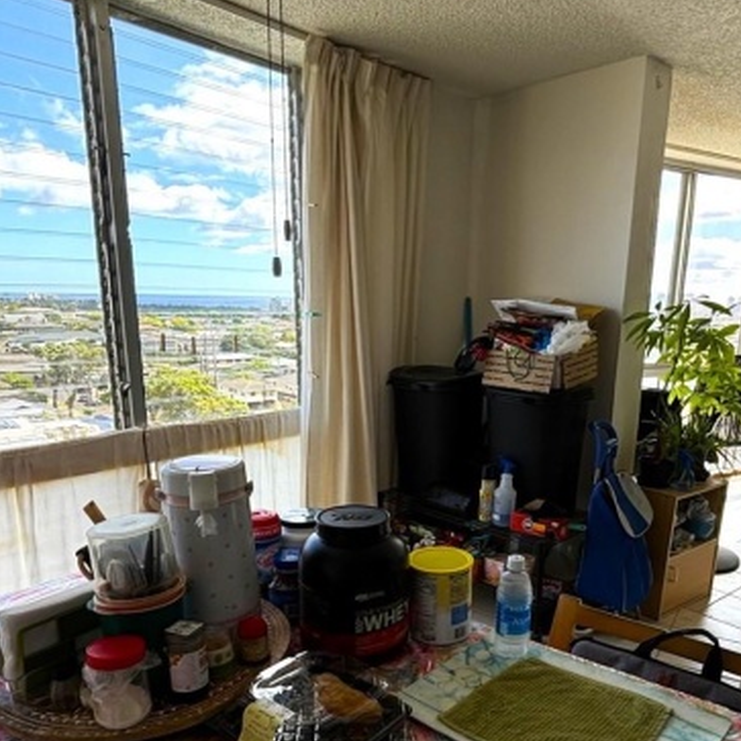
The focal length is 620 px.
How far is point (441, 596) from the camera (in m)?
1.144
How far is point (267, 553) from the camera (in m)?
1.239
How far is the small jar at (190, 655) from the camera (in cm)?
91.7
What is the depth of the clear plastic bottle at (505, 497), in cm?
245.9
